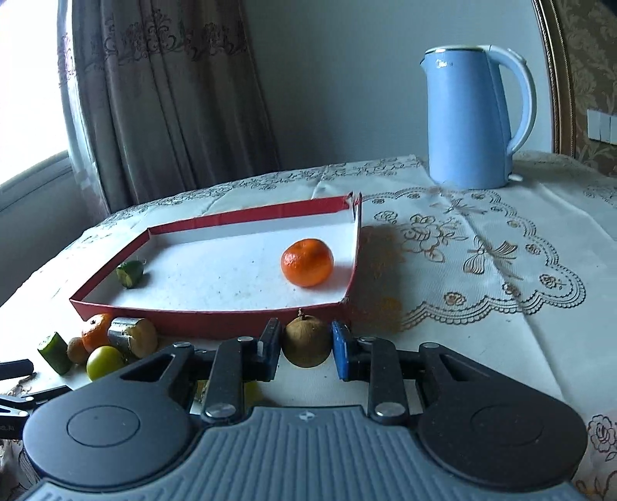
> From the camera's viewpoint, is the red tray at column 208, row 318 closer in than the blue electric kettle at column 472, row 118? Format: JSON
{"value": true}
> How much more remote from the camera is the spot at column 517, row 231 than the brown longan at column 307, row 343, in centimetres? Format: JSON
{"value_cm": 13.7}
> hey which is further back, the spot at column 447, row 146 or the spot at column 208, row 118
Format: JSON
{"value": "spot at column 208, row 118"}
> What depth would a depth sensor at the camera report for the spot at column 236, row 384, in centimetres? Format: JSON
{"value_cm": 6.8}
> What's the 3D distance the red tray at column 208, row 318 to the brown longan at column 307, row 343, in centimetres? Format: JSON
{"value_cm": 10.5}
> What's the additional depth of the spot at column 256, row 165 compared with the spot at column 352, row 101, in centimetres? Format: JSON
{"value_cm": 28.2}
> How far away does the spot at column 222, row 154 sit from the point where this was shot, in centimetres? Format: JSON
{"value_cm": 117.4}
